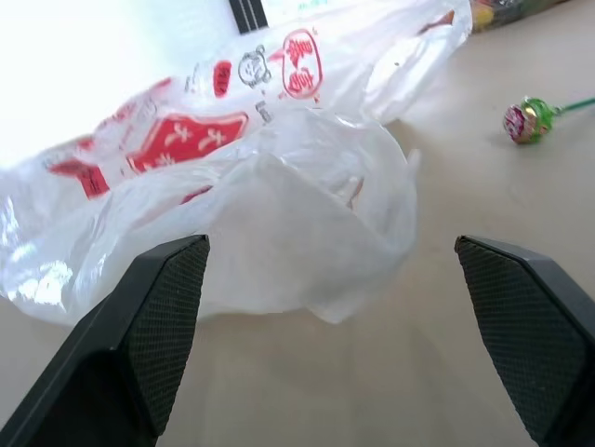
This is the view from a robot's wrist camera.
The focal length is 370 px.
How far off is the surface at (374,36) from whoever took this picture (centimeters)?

29

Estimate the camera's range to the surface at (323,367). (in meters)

0.12

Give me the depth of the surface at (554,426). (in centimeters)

6

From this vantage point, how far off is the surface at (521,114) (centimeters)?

21

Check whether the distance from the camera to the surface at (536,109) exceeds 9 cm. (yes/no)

yes

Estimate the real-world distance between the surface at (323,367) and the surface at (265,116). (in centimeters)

23

